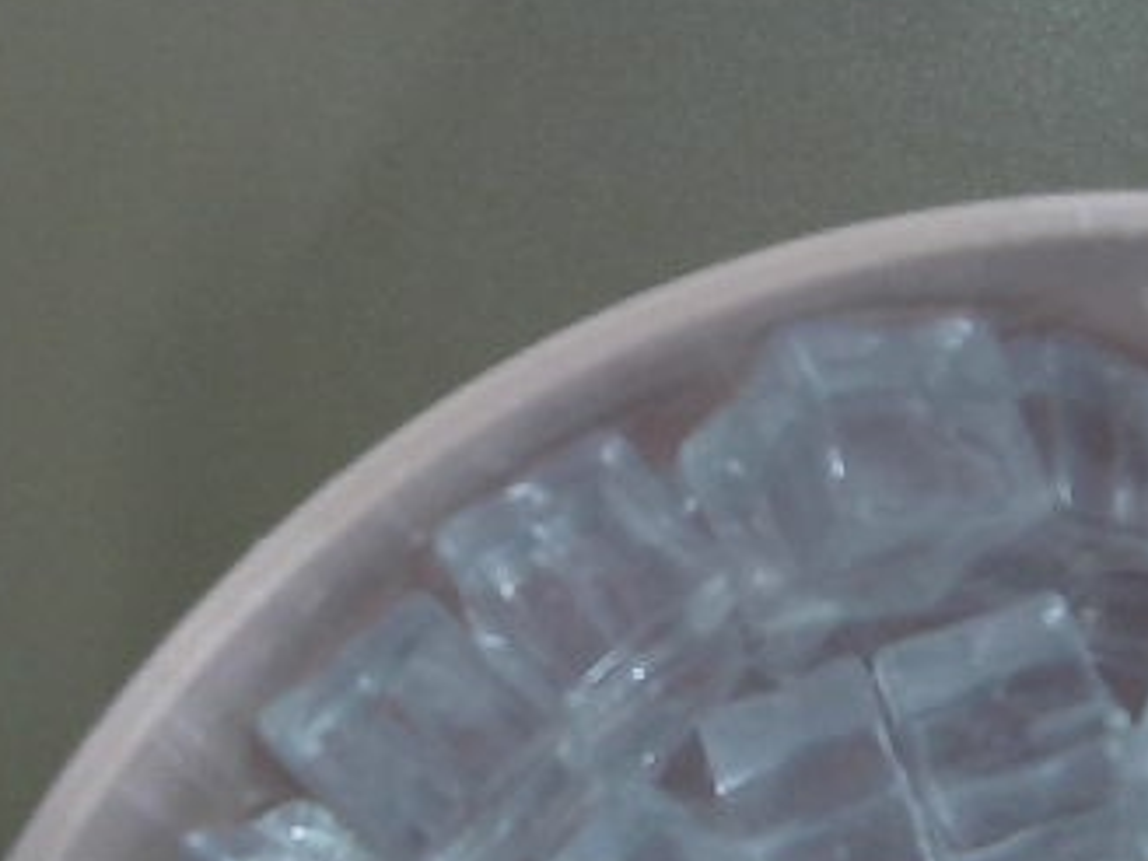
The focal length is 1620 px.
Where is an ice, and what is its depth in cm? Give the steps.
Location: (1002, 712)
Edge pixels: (916, 777), (1119, 710)
Apparent span = sqrt((1119 - 916)^2 + (777 - 710)^2) = 214 px
Real span ≈ 2.3 cm
Distance from the camera = focal length * real span / apparent span = 1620 * 2.3 / 214 = 17.4 cm
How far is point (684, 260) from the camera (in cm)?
22.5
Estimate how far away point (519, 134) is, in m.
0.23
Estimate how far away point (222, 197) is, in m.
0.23
